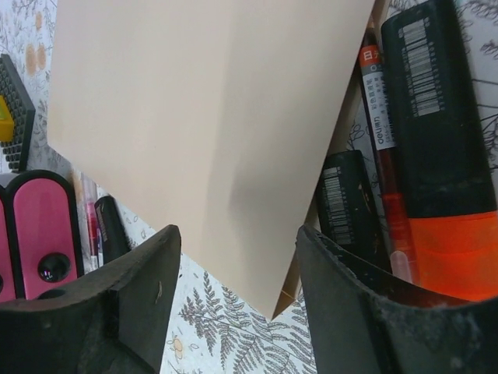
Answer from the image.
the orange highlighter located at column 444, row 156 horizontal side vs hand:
Right.
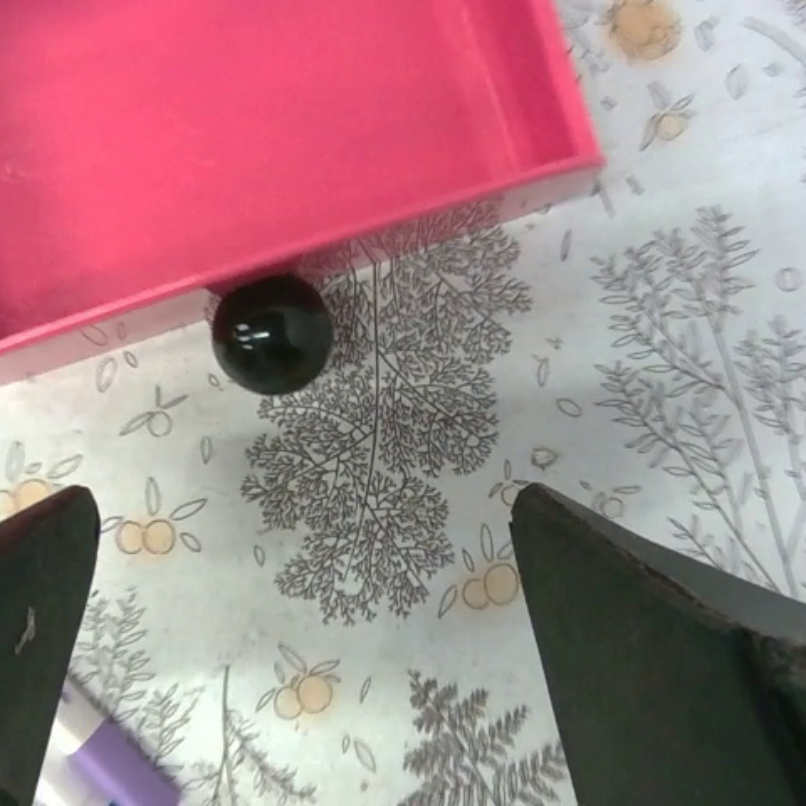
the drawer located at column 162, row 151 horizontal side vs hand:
Left.
